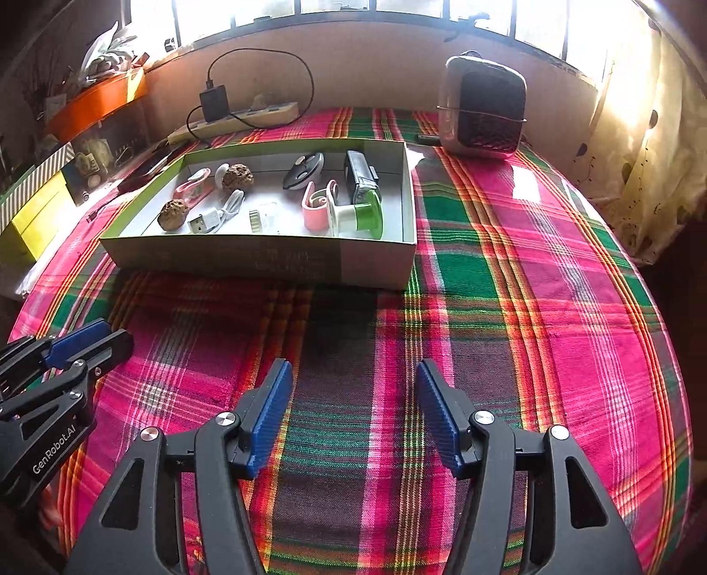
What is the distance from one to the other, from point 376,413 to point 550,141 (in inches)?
27.22

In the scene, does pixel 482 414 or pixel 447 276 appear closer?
pixel 482 414

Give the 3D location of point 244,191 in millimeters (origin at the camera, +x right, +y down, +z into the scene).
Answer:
(-96, -94, 219)

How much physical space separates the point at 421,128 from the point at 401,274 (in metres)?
0.35

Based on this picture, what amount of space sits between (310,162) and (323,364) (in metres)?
0.17

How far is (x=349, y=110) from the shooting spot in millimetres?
429

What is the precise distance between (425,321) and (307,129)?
1.150 ft

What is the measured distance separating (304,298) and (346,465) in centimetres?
9.2

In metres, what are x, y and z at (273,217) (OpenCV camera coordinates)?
(-0.049, -0.050, 0.161)

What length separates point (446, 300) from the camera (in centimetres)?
15.1

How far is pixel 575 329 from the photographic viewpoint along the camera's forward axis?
13.4 cm

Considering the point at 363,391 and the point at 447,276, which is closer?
the point at 363,391

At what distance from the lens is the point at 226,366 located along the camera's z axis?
127 mm

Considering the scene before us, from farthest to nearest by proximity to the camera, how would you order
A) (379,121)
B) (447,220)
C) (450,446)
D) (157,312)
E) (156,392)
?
(379,121) → (447,220) → (157,312) → (156,392) → (450,446)

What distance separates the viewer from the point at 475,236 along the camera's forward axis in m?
0.18

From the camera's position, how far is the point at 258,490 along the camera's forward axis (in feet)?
0.29

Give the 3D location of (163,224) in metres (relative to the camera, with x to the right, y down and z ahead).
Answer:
(-0.157, -0.061, 0.181)

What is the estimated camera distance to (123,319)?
0.472 ft

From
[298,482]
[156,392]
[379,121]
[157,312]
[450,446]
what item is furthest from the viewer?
[379,121]

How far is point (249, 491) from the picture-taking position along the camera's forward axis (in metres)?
0.09

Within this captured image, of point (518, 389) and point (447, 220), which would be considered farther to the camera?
point (447, 220)

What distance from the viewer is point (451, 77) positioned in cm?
21.4

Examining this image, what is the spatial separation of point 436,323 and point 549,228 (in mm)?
172
